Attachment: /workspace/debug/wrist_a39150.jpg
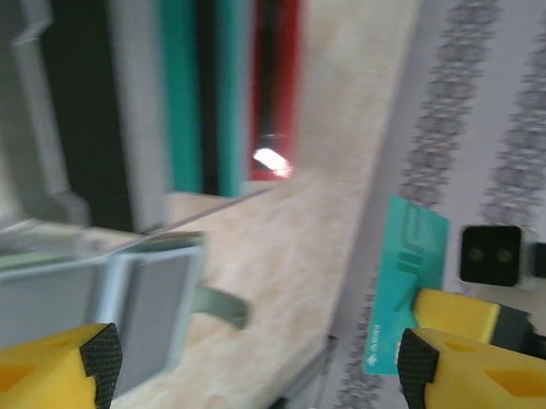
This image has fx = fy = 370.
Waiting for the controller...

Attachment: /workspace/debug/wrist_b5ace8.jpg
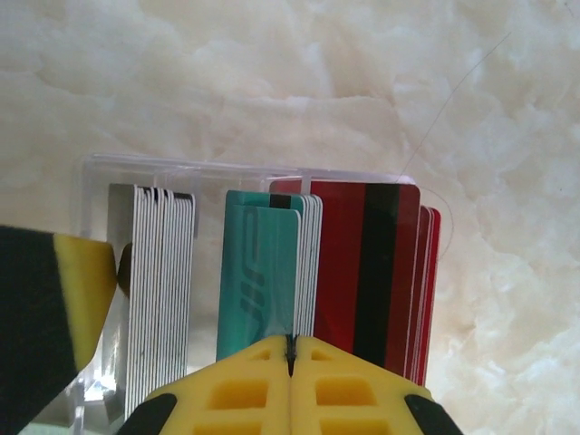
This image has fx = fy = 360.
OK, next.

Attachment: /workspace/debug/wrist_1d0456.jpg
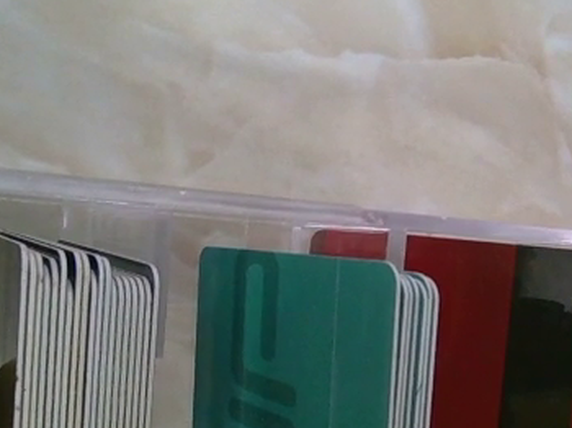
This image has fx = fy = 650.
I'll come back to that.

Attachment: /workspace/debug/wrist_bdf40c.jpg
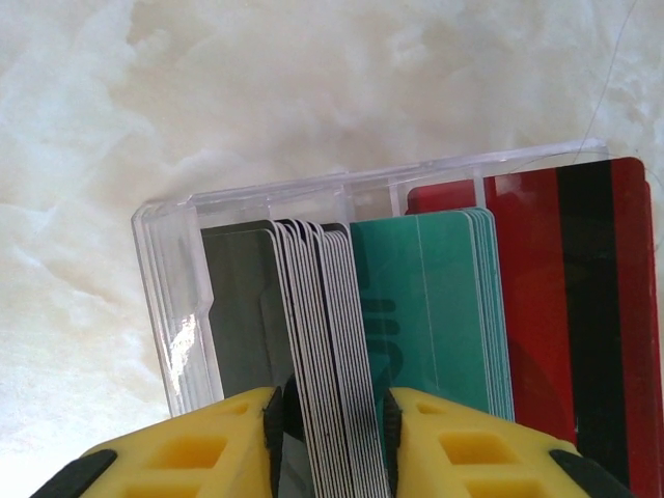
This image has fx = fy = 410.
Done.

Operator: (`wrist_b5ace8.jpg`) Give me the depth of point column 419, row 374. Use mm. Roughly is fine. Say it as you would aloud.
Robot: One hundred eight millimetres
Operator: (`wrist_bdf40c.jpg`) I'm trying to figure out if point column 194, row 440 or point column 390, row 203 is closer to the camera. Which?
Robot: Point column 194, row 440
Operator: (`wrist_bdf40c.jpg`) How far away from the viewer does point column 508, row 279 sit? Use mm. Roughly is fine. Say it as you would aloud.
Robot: Ninety-nine millimetres
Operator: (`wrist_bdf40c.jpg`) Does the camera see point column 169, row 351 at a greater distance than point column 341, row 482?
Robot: Yes
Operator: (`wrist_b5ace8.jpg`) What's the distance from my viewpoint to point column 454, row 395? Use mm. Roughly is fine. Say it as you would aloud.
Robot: One hundred ninety-six millimetres
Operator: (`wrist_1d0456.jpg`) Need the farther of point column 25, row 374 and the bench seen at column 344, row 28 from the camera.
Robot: The bench seen at column 344, row 28
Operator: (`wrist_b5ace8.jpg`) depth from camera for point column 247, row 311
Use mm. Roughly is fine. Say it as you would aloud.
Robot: One hundred thirteen millimetres
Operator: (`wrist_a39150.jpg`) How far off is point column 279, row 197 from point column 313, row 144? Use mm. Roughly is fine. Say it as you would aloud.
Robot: Seventy-four millimetres
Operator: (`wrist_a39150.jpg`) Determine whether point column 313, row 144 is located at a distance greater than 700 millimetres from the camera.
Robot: No
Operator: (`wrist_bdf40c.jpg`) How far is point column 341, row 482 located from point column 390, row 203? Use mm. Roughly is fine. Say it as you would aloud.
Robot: Ninety-four millimetres
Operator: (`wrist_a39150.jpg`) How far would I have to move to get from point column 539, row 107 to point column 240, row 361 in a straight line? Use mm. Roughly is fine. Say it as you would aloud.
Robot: Five hundred sixty-seven millimetres
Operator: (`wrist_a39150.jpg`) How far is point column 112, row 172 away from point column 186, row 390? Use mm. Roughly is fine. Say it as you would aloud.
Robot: Two hundred forty-six millimetres
